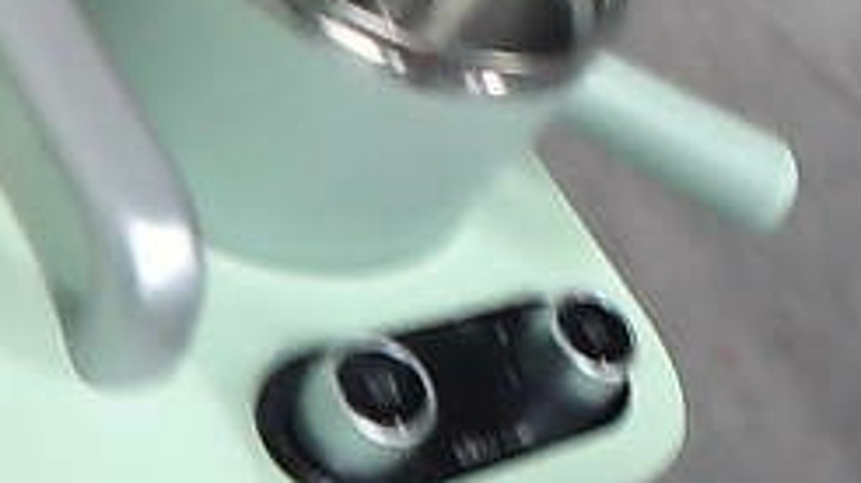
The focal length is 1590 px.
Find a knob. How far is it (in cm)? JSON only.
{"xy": [369, 393], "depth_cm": 40.7}
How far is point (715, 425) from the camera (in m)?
0.601
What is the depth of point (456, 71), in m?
0.396
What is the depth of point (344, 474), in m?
0.404
